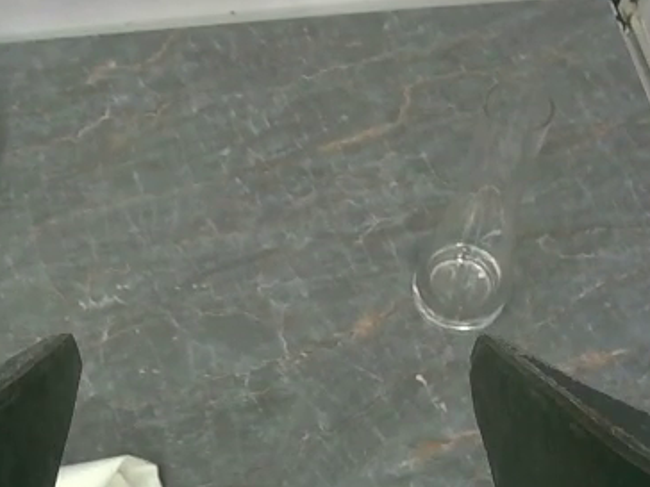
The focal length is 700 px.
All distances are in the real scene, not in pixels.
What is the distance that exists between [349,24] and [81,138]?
0.915 feet

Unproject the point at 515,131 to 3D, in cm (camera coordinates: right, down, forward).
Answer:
(11.4, -6.8, 42.9)

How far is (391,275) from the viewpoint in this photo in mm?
545

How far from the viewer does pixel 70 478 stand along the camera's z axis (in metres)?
0.418

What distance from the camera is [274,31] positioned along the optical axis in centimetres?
68.4

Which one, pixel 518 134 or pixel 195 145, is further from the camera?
pixel 195 145

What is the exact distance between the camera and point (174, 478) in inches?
18.39

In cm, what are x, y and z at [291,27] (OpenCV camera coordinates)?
(-3.3, -21.2, 68.7)

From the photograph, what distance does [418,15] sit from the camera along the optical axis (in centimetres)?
69.1

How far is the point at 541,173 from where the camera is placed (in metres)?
0.591

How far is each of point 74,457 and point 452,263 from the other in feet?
1.010

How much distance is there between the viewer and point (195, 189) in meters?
0.589

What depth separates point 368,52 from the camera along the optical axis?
2.189 feet

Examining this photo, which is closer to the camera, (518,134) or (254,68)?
(518,134)

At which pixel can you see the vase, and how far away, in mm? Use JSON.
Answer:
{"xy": [459, 284], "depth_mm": 528}

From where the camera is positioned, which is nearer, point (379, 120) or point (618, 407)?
point (618, 407)

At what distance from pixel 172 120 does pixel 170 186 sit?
7.4cm

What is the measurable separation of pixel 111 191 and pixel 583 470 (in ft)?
1.785
